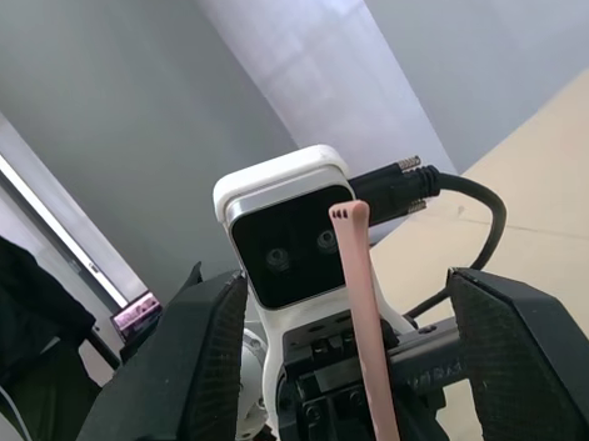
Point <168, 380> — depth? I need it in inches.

Roughly 2.4 in from the viewpoint.

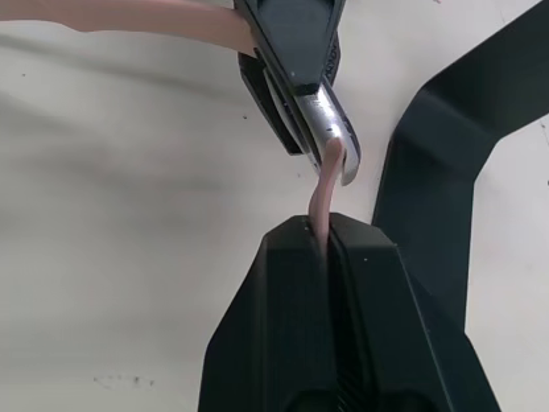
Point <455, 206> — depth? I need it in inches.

Roughly 10.4 in from the viewpoint.

